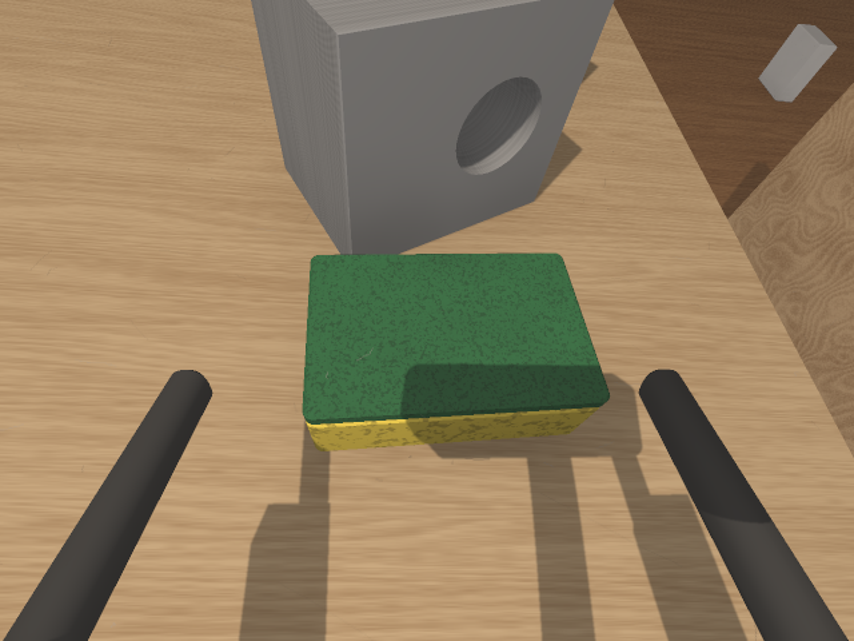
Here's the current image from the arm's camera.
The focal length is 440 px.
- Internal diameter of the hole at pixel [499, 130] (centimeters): 4.1
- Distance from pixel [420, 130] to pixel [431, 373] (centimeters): 8.4
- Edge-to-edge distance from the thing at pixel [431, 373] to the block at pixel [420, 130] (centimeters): 1.8
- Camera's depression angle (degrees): 57
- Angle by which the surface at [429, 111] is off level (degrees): 90
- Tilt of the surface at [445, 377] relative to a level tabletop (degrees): 0
